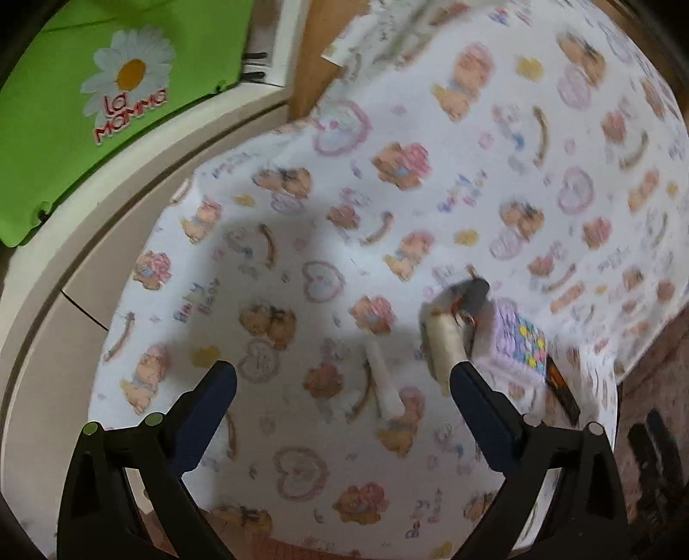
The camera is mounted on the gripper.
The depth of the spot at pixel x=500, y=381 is 18.2 cm.
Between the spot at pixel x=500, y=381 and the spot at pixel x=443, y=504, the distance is 10.9 cm.
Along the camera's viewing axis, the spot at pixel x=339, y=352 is 16.7 cm out.
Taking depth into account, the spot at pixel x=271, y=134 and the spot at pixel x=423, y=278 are 17.2 cm apart.
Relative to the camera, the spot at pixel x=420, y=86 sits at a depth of 9.7 cm.
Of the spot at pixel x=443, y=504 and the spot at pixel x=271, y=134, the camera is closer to the spot at pixel x=443, y=504.
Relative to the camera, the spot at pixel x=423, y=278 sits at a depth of 20.6 cm.
